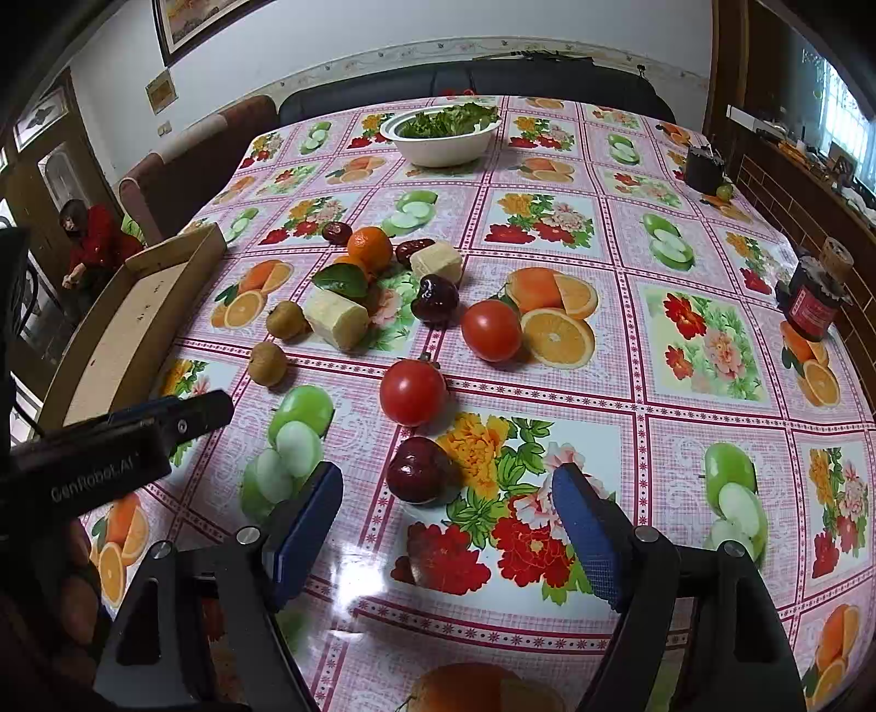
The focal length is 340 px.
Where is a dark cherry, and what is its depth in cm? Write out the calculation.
Location: (436, 302)
Endpoints: (427, 324), (445, 278)
Apparent span = √((445 - 427)² + (324 - 278)²) = 49 px
Actual span ≈ 3.0 cm
Depth = focal length × actual span / apparent span = 340 × 3.0 / 49 = 20.8 cm
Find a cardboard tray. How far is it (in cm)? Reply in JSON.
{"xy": [165, 273], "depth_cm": 31.4}
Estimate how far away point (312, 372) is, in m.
0.20
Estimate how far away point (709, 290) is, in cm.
21.2
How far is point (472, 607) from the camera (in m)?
0.12
